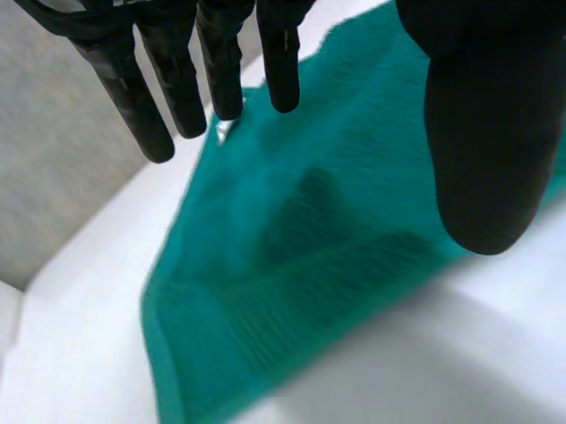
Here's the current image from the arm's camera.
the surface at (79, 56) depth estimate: 0.480 m.
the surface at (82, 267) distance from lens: 0.429 m.
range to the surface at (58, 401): 0.267 m.
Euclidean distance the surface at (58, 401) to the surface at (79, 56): 0.430 m.
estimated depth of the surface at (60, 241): 0.531 m.
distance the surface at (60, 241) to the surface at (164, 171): 0.206 m.
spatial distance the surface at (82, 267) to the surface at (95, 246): 0.033 m.
